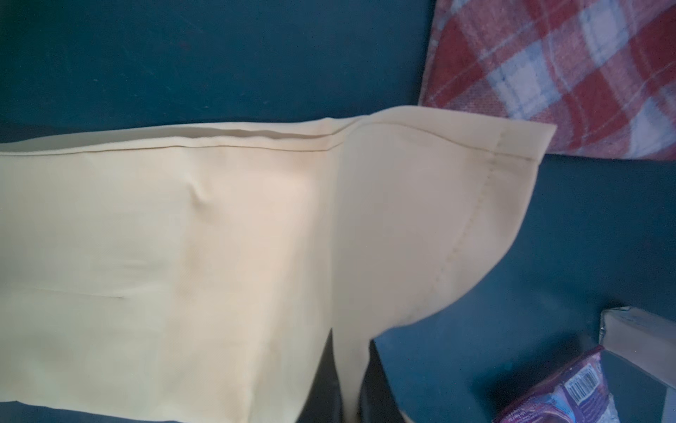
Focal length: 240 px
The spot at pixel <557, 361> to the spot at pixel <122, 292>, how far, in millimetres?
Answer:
Close to 408 mm.
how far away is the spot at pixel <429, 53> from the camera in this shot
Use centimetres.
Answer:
About 19.9 cm.
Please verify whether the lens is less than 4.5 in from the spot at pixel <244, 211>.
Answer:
Nope
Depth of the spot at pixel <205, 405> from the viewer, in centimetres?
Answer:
Around 17.9 cm.
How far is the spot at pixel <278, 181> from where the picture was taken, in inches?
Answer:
Its depth is about 7.4 in.
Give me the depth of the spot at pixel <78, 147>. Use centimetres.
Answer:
Approximately 17.1 cm.
